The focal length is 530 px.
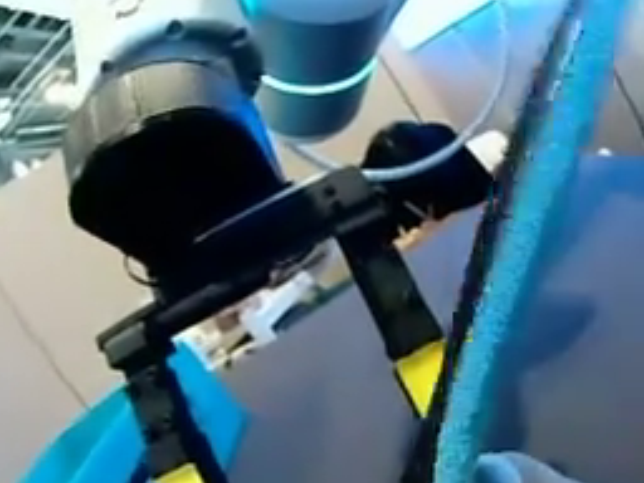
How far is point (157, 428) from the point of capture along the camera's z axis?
0.20m

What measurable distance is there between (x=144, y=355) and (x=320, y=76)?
0.727 ft

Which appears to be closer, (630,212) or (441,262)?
(630,212)

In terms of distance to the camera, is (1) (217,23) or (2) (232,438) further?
(2) (232,438)

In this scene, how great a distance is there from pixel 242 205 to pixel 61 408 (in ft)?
7.68

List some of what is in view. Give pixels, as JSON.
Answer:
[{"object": "blue strip", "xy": [527, 202]}]

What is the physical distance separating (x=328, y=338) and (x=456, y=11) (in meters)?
1.42

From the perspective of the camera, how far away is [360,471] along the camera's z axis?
0.40 m

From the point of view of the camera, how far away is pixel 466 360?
0.07 meters

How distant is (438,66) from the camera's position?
1933mm

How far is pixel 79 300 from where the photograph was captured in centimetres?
235.6

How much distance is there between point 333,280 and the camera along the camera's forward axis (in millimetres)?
2028

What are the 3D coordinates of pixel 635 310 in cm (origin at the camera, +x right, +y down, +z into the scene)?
(23.3, 4.8, 34.7)

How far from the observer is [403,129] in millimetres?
1373

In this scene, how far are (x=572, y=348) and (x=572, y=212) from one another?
1.004 feet

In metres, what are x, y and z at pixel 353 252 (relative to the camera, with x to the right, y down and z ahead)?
(0.012, 0.004, 0.203)

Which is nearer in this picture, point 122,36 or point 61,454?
point 122,36

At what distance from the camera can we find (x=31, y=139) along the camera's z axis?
6049 millimetres
